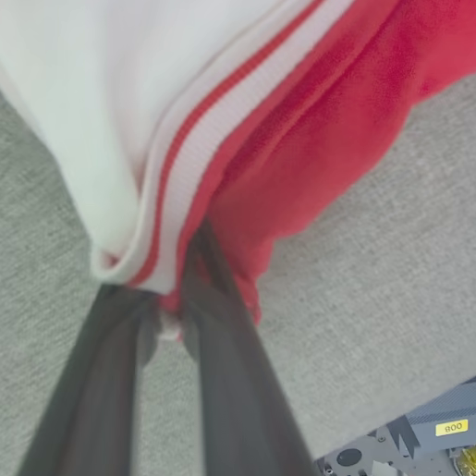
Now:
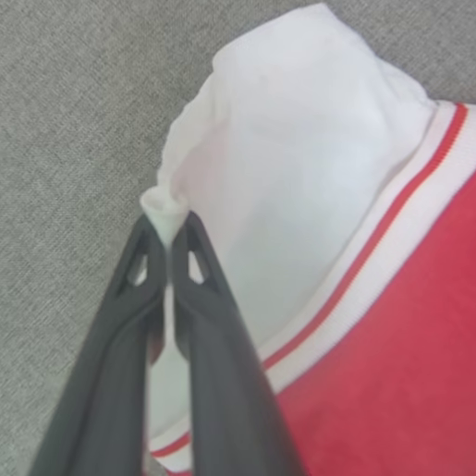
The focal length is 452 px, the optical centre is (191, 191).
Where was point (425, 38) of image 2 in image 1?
out of view
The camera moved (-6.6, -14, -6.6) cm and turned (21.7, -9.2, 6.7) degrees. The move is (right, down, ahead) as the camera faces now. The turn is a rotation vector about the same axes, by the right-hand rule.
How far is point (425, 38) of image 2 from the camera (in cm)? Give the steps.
Same point in image 1: out of view, so can't triangulate
Estimated depth ≈ 16.0 cm
